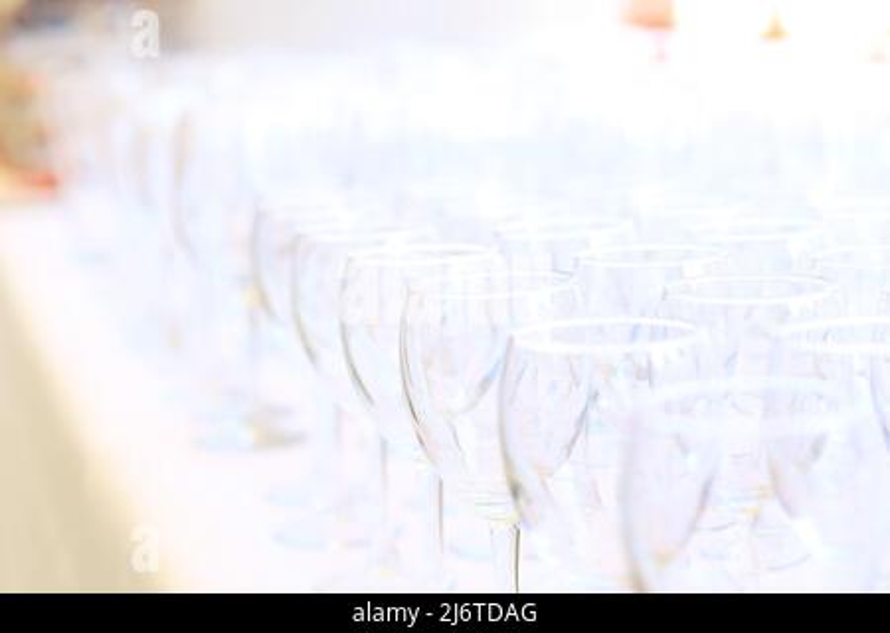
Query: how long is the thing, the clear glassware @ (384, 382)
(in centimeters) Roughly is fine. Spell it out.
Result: fourteen centimetres
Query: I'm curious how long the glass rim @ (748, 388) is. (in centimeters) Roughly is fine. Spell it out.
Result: eight centimetres
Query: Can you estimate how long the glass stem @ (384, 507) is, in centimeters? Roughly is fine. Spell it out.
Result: six centimetres
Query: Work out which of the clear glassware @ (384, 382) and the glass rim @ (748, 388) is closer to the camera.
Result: the glass rim
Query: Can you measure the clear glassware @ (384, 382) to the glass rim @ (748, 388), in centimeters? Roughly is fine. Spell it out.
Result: twenty-six centimetres
